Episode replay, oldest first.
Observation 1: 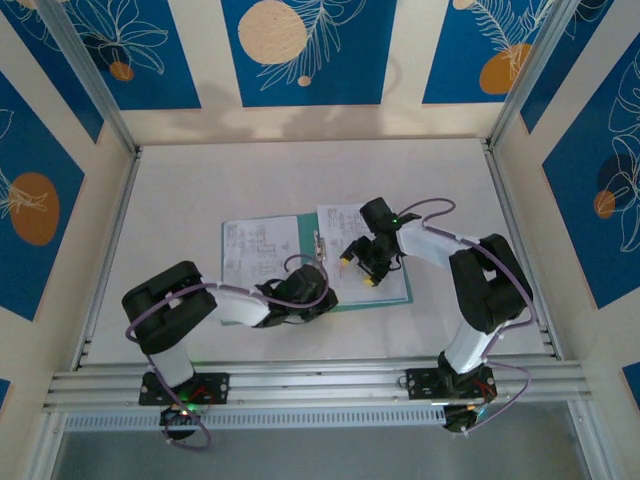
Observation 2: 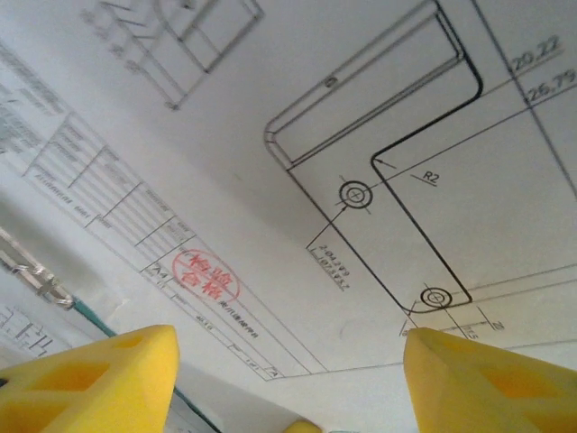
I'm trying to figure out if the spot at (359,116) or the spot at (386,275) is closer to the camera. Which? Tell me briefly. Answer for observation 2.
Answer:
The spot at (359,116) is closer.
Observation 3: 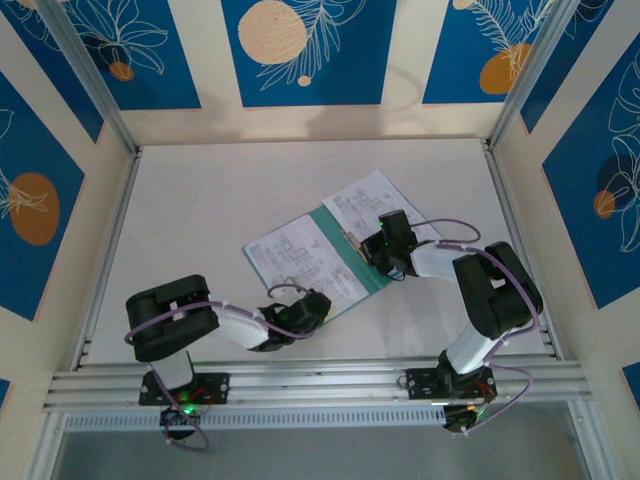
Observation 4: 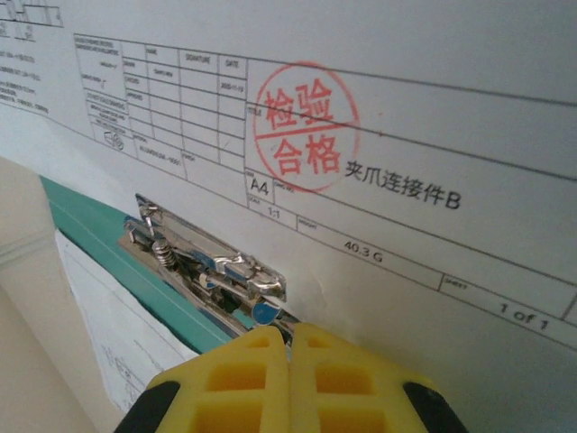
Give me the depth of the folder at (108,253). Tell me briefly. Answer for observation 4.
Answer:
Somewhere near 7.0 inches.
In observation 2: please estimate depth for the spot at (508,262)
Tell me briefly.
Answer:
It's roughly 3.0 inches from the lens.
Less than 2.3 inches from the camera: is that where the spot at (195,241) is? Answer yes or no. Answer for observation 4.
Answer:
no
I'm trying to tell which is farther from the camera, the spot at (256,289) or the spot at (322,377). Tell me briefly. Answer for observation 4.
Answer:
The spot at (256,289) is the more distant one.
